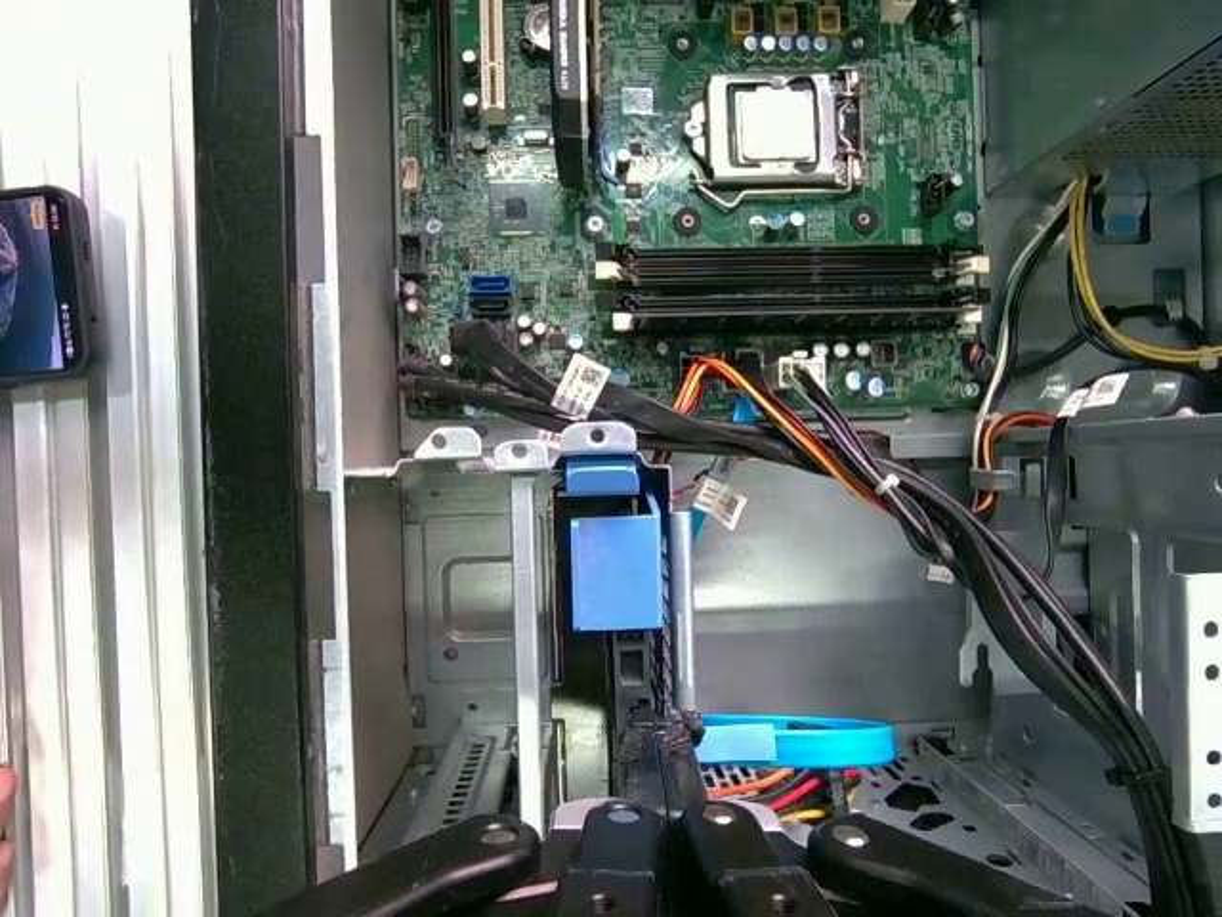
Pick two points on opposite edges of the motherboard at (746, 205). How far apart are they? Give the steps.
Physical span ≈ 24.2 cm
Opposite edges: (401, 205), (976, 205)
Span in pixels = 976 - 401 = 575 px
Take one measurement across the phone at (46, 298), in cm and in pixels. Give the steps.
Physical span ≈ 7.9 cm
Opposite edges: (46, 188), (46, 379)
Span in pixels = 379 - 188 = 191 px
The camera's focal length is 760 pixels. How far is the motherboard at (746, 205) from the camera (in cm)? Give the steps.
Depth = focal length * physical span / span in pixels = 760 * 24.2 / 575 = 32.0 cm
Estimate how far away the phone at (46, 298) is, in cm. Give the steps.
Depth = focal length * physical span / span in pixels = 760 * 7.9 / 191 = 31.4 cm
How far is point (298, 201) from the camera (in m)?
0.158
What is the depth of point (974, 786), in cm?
28.6
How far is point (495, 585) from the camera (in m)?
0.328
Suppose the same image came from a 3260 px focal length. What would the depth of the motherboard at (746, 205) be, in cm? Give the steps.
Depth = focal length * physical span / span in pixels = 3260 * 24.2 / 575 = 137.2 cm
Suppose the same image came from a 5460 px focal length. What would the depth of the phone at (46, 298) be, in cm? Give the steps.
Depth = focal length * physical span / span in pixels = 5460 * 7.9 / 191 = 225.8 cm
